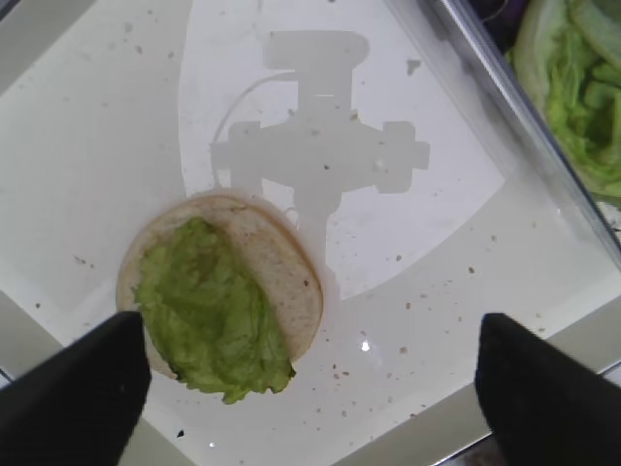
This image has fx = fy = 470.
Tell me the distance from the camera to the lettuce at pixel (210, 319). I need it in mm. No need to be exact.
Approximately 197 millimeters.

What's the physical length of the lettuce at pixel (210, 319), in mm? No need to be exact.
Approximately 76 millimeters.

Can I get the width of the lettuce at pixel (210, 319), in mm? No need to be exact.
Approximately 51 millimeters.

